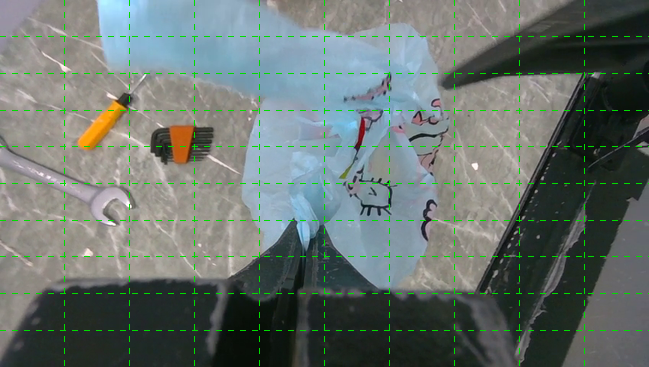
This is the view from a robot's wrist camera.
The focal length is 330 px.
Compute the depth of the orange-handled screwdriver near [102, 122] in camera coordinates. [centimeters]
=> 41.6
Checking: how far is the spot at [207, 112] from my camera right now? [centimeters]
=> 43.8
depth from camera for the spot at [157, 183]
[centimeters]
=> 41.9
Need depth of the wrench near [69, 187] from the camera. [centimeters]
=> 40.9
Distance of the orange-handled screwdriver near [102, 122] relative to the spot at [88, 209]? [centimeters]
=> 11.1
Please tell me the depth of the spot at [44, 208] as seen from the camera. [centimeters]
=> 40.9
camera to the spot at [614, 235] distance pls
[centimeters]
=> 42.1
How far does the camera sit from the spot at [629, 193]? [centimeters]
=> 43.3
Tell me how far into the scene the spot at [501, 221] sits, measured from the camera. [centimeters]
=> 42.5
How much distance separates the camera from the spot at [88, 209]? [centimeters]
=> 41.0
